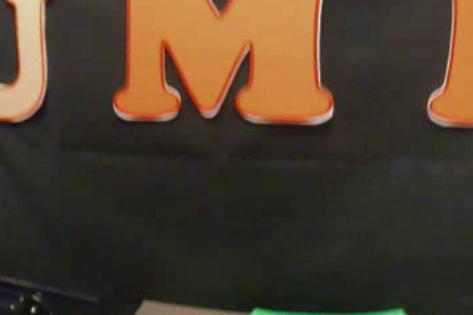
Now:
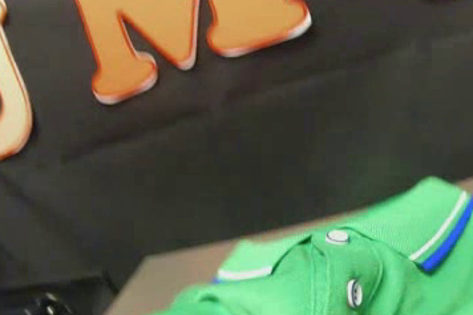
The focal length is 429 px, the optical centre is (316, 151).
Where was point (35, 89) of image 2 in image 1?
[55, 76]
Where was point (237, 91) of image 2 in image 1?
[241, 150]
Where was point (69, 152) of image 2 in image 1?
[67, 142]
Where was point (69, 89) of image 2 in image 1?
[89, 90]
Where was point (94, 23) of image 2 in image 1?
[137, 42]
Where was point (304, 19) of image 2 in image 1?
[327, 111]
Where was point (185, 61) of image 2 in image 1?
[208, 111]
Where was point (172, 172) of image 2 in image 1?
[153, 197]
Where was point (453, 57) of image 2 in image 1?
[435, 179]
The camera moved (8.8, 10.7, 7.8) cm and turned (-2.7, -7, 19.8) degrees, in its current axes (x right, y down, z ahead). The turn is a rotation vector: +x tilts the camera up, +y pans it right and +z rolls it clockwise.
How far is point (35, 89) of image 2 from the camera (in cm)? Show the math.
Match in image 1: (55, 76)
Lens distortion: too large to triangulate
Estimated depth ≈ 68.6 cm
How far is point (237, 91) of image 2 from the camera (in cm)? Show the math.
Match in image 1: (241, 150)
Lens distortion: too large to triangulate
Estimated depth ≈ 69.7 cm
